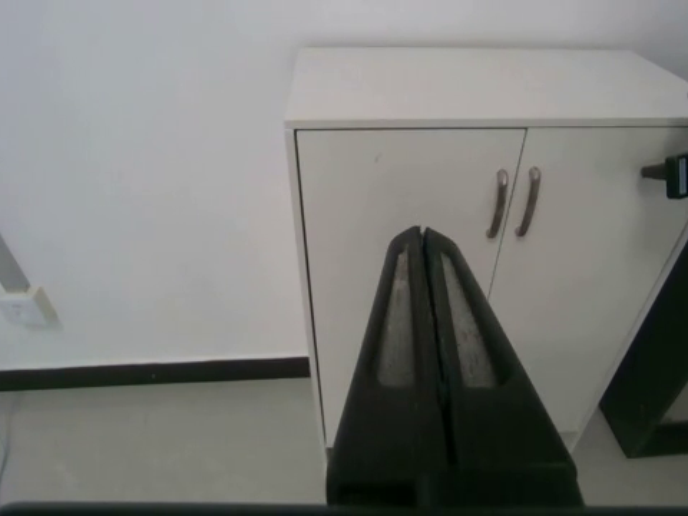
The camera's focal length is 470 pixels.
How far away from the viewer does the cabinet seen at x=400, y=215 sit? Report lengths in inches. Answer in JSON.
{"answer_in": 22.3}
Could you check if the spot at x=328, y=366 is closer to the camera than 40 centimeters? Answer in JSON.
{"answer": false}
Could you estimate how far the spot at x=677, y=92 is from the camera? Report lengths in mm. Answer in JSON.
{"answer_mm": 572}
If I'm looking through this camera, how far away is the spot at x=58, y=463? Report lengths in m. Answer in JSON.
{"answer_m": 1.090}
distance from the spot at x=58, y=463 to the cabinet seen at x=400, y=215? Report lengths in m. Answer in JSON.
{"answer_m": 1.008}
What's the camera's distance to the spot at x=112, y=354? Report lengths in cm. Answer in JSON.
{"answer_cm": 116.1}
